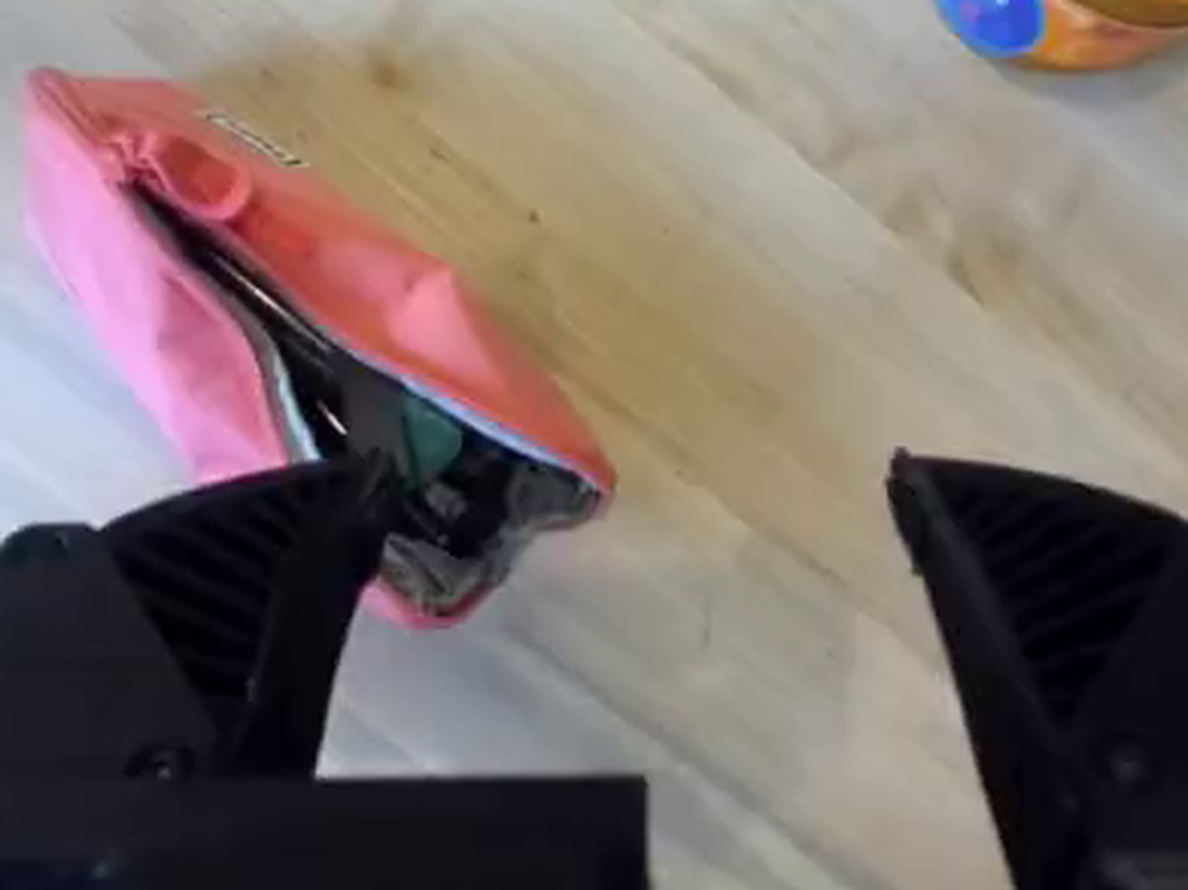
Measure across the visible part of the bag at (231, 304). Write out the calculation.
True size: about 20.4 cm
Edges: (28, 153), (535, 530)
Size in the image = sqrt((535 - 28)^2 + (530 - 153)^2) = 632 px
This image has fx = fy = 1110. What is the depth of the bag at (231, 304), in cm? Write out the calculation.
Distance from the camera = focal length * true size / size in the image = 1110 * 20.4 / 632 = 35.8 cm
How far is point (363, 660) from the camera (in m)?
0.410
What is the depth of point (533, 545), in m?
0.427
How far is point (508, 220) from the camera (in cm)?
44.2
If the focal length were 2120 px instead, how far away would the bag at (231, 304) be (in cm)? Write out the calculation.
Distance from the camera = focal length * true size / size in the image = 2120 * 20.4 / 632 = 68.4 cm
